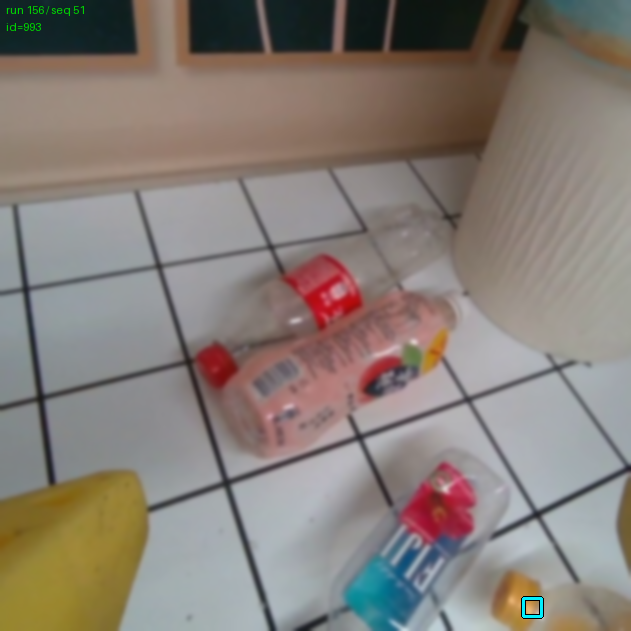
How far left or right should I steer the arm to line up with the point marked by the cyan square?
For the point marked by the cyan square: 8.9 cm to the right.
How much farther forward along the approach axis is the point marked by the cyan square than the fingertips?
I'd say 13.7 cm.
